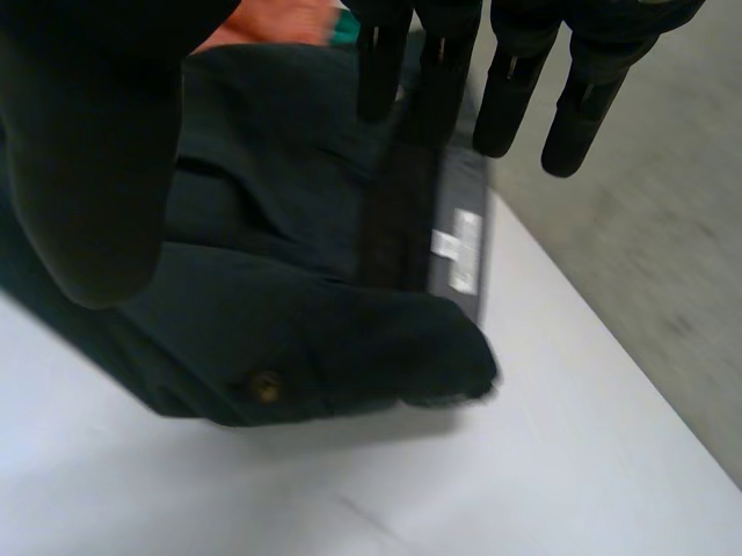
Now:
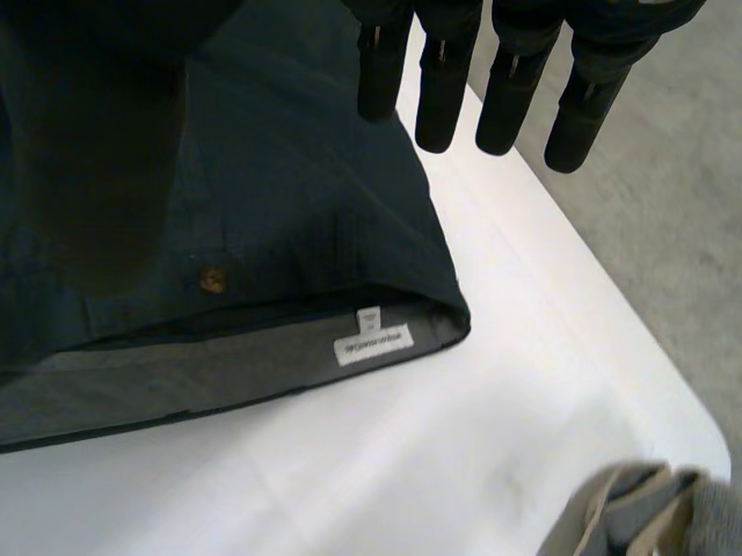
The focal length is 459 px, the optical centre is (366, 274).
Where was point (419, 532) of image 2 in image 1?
out of view
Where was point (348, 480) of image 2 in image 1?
out of view
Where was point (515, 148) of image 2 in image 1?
[603, 324]
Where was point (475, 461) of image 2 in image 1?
out of view
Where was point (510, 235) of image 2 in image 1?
[611, 412]
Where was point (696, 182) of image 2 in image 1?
out of view
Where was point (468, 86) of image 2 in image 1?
[552, 262]
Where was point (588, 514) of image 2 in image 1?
out of view
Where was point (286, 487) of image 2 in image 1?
out of view
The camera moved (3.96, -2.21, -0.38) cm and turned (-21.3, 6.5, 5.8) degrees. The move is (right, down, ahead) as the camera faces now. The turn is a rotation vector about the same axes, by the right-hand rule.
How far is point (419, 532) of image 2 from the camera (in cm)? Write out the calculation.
Match in image 1: out of view, so can't triangulate
Estimated depth ≈ 28.2 cm
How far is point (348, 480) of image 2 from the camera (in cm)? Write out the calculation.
Match in image 1: out of view, so can't triangulate
Estimated depth ≈ 27.3 cm
